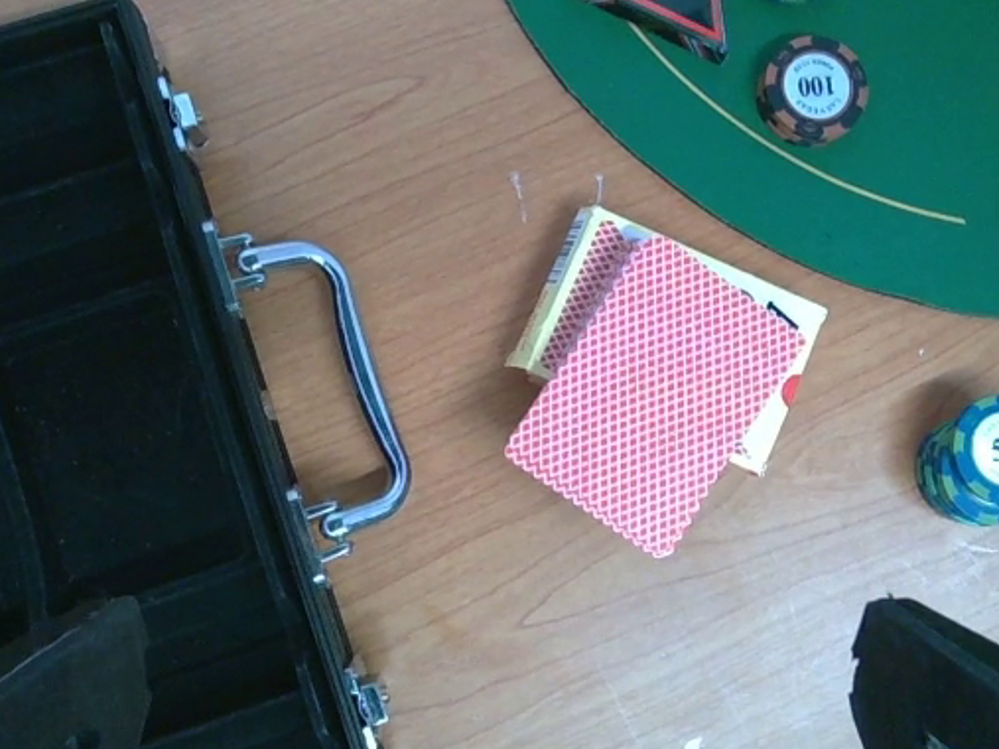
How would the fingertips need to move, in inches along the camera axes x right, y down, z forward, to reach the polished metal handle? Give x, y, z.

(-3.2, -2.8, 6.6)

